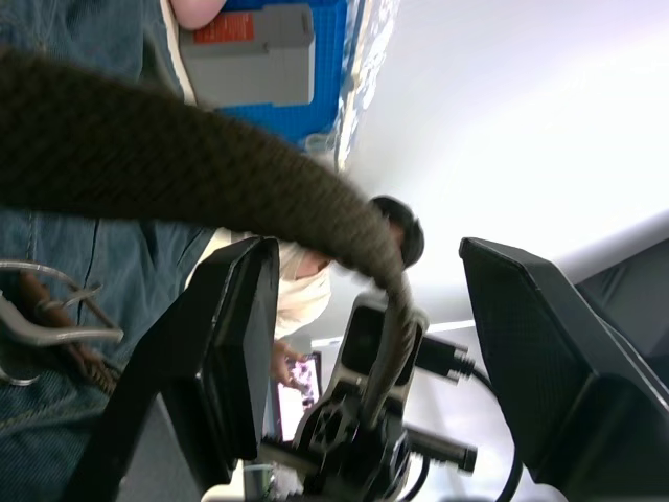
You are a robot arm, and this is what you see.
What distance separates the surface at (464, 245) from the surface at (289, 319)?
Answer: Around 103.0 cm
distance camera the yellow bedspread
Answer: Yellow bedspread not found
Could you work out the distance between the surface at (596, 371) and the surface at (300, 44)?
Answer: Around 55.3 cm
